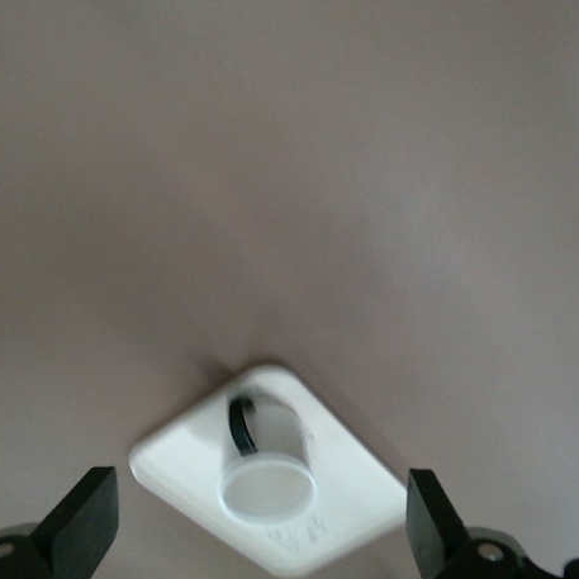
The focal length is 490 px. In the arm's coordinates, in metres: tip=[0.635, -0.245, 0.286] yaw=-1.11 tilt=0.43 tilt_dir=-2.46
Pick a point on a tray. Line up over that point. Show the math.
Tray: pixel (183, 459)
Spot straight below the gripper: (243, 215)
Offset right in the picture ≈ -0.087 m
Offset up in the picture ≈ -0.278 m
Picture right, in the arm's axes = (cos(yaw), sin(yaw)) = (cos(-1.11), sin(-1.11)) = (0.445, -0.896)
Picture up, in the arm's axes = (-sin(yaw), cos(yaw)) = (0.896, 0.445)
Move = offset right × picture right + offset up × picture up = -0.087 × (0.445, -0.896) + (-0.278) × (0.896, 0.445) = (-0.288, -0.046) m
Goal = tip + move = (0.635, -0.245) + (-0.288, -0.046) = (0.347, -0.291) m
Distance to move = √((-0.288)² + (-0.046)²) = 0.292 m
Lined up to begin with (within 0.02 m)? 0.292 ≥ 0.02, so no
